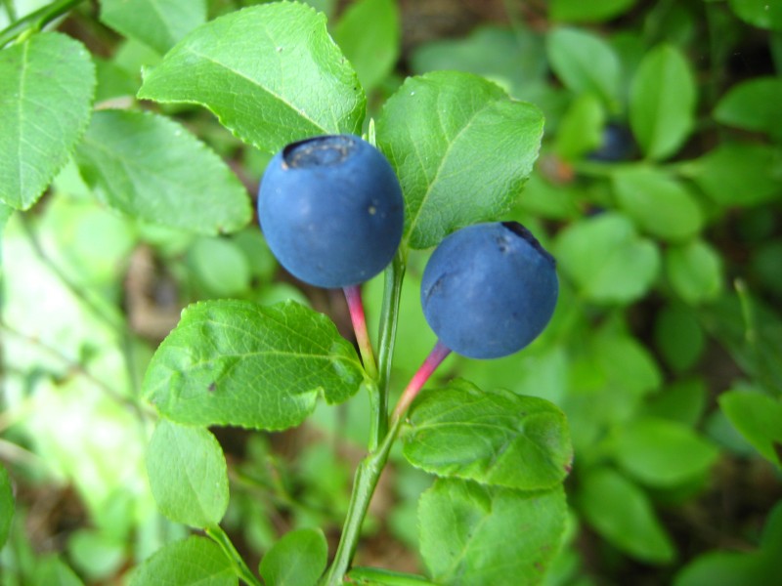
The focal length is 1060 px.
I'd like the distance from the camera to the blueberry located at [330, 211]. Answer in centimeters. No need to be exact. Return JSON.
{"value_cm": 6}
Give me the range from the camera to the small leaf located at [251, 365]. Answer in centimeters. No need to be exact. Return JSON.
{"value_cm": 6}
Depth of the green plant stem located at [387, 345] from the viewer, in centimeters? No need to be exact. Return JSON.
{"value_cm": 7}
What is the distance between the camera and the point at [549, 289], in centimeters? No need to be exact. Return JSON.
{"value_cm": 6}
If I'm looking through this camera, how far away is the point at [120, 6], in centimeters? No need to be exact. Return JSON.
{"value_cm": 8}
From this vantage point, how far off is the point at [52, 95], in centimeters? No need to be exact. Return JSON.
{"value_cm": 7}
